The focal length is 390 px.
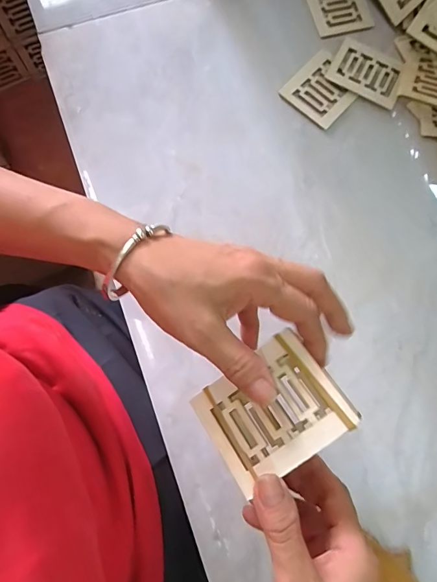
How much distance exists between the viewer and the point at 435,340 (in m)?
0.377

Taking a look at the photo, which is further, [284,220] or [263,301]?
[284,220]

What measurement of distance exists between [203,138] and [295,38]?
0.159 meters

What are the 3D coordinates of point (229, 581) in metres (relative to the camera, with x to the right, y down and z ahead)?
(0.010, 0.246, 0.332)

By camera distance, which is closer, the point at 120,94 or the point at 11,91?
the point at 120,94

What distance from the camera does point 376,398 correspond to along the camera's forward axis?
362 mm

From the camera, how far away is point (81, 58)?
433 millimetres

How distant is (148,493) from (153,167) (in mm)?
308

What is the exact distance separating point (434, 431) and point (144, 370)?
10.80 inches

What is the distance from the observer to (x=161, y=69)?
0.423 metres

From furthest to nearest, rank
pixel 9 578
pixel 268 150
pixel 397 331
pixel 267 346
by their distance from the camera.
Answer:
pixel 268 150 > pixel 397 331 > pixel 267 346 > pixel 9 578

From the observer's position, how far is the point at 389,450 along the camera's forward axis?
1.165ft

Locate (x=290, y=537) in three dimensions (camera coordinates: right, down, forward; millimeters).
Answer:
(38, 132, 211)

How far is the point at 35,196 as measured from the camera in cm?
23.1

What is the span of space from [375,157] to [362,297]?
0.152 meters

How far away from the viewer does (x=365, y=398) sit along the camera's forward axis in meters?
0.362

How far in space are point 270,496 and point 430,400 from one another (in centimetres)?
22.3

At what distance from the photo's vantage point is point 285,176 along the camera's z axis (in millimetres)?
413

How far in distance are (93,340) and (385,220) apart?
32.5 cm

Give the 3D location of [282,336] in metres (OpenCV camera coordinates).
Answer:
(0.040, 0.029, 0.248)

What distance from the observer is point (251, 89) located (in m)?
0.431

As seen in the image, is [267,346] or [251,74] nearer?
[267,346]

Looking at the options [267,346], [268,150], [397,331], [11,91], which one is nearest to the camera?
[267,346]
